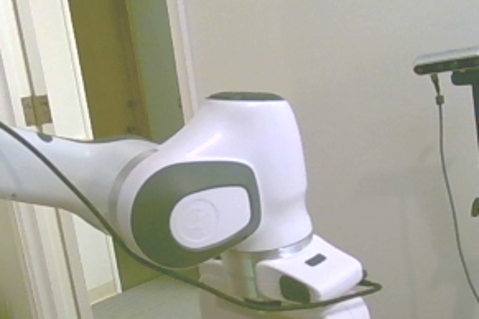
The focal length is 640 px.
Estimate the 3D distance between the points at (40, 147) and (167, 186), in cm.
13.3
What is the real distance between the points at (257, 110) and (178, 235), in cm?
12.2
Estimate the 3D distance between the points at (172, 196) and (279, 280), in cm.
13.0
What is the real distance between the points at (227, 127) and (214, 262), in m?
0.185
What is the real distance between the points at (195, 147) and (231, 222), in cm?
6.7
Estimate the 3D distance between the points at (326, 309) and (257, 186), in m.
0.121
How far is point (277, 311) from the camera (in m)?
0.605
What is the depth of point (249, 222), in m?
0.522
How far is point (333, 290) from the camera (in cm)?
54.3
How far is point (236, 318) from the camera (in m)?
0.649
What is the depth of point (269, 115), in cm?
52.7
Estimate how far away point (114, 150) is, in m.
0.576
